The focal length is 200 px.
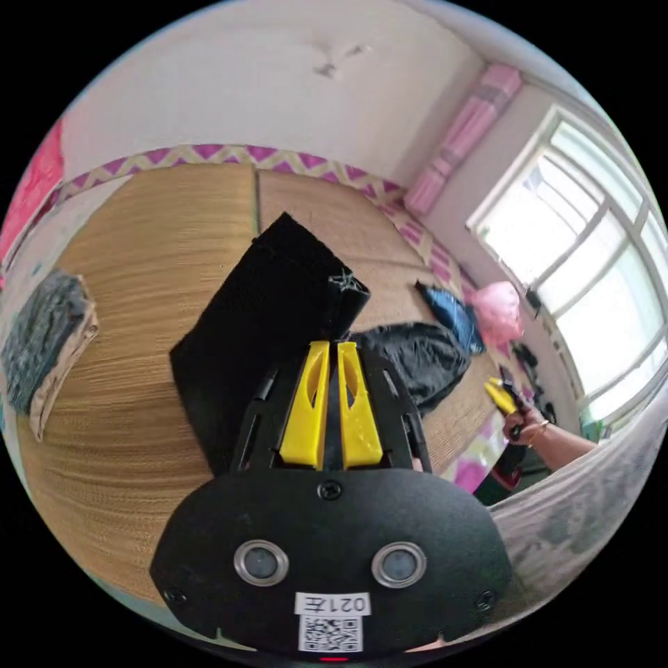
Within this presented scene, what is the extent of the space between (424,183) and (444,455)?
9.494 ft

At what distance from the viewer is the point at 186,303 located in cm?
55.2

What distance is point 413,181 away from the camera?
223.0 cm

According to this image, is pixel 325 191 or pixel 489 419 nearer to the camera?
pixel 489 419

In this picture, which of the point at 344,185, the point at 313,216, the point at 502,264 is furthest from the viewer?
the point at 344,185

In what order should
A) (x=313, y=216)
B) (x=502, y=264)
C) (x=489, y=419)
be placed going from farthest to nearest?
(x=502, y=264) → (x=313, y=216) → (x=489, y=419)

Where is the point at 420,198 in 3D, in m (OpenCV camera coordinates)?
(1.134, -1.876, 2.069)

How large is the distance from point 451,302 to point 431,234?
168.7cm

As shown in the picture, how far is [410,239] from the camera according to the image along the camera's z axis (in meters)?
1.758

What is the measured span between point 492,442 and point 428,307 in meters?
0.885

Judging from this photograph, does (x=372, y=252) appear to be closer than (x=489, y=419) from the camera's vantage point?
No

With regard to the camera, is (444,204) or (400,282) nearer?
(400,282)

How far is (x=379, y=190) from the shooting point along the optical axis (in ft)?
7.500

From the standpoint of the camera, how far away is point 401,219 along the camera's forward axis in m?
2.097

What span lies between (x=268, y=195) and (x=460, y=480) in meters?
2.084

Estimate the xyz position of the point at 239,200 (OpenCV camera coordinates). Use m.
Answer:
(-0.654, -0.942, 1.029)

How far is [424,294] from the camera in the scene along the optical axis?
1156mm

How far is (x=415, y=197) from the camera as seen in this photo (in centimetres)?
210.9

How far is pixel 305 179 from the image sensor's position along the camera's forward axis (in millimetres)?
1727

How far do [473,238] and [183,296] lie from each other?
2782 mm

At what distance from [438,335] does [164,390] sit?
1.092 metres

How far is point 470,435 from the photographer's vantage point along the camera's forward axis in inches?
29.23

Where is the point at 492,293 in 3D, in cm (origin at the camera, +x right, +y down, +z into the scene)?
(123.3, -35.6, 121.8)
